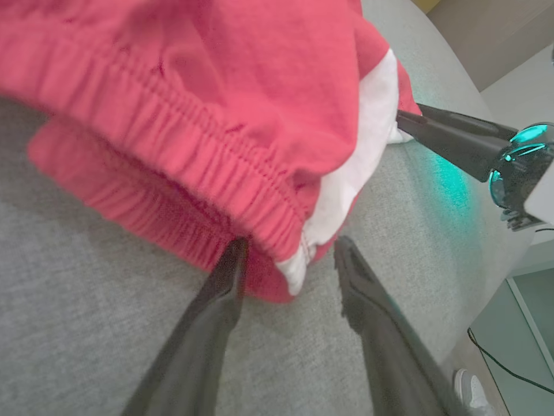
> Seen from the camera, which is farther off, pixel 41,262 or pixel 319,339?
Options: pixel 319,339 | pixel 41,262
pixel 319,339
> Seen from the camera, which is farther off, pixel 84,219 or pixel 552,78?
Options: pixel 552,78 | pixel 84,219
pixel 552,78
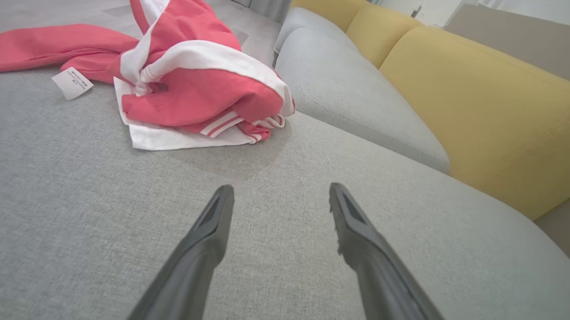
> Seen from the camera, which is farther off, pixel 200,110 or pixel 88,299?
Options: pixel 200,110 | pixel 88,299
pixel 200,110
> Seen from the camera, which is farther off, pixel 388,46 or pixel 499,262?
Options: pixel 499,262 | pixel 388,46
pixel 388,46
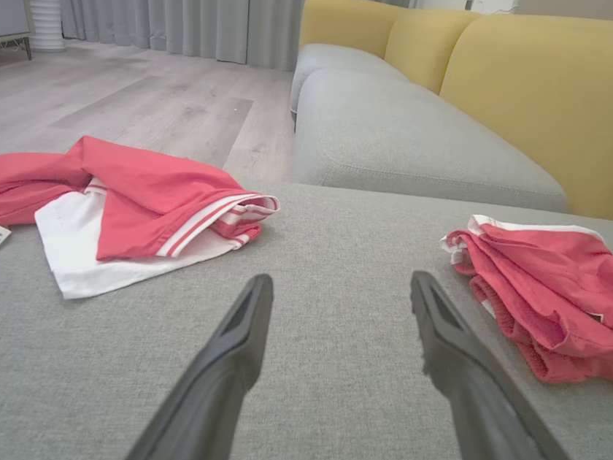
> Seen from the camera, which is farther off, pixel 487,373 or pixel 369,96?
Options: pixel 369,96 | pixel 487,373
pixel 369,96
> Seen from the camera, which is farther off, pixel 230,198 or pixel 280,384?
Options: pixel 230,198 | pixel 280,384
pixel 230,198
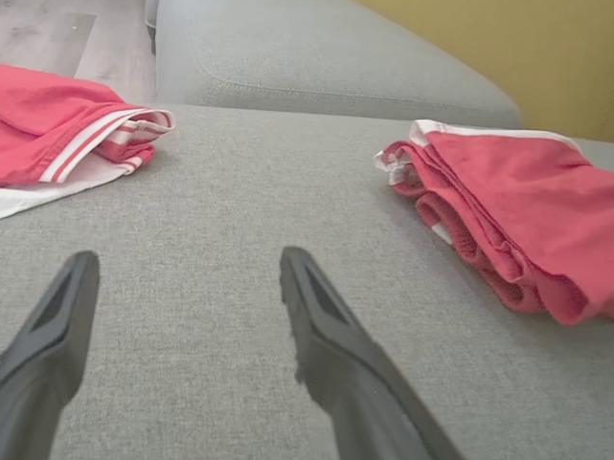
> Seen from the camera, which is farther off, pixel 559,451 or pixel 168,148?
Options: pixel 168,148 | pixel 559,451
pixel 168,148
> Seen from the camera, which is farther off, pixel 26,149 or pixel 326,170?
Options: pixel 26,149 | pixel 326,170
pixel 326,170
